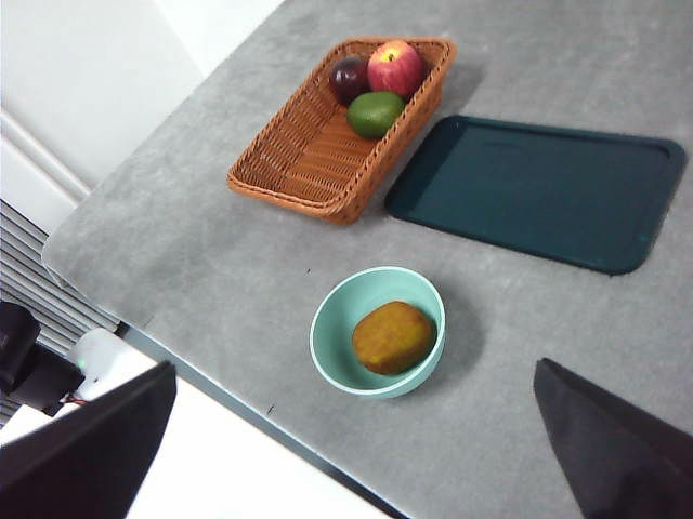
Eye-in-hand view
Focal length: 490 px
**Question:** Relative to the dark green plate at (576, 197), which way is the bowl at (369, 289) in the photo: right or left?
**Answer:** left

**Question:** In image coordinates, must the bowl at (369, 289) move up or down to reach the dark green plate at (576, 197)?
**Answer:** up

